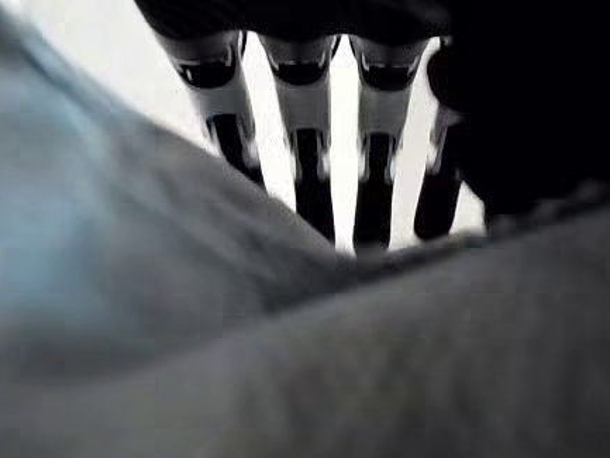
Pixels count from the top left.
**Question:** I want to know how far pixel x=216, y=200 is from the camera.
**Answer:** Roughly 9.4 centimeters

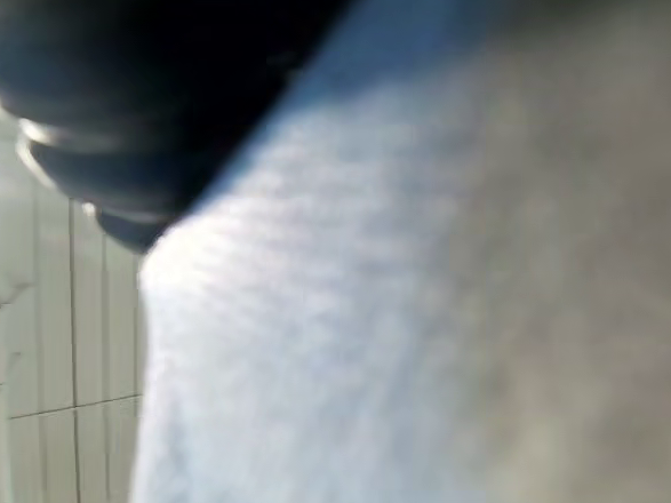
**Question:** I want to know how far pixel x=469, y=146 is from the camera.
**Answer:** Roughly 6.2 centimeters

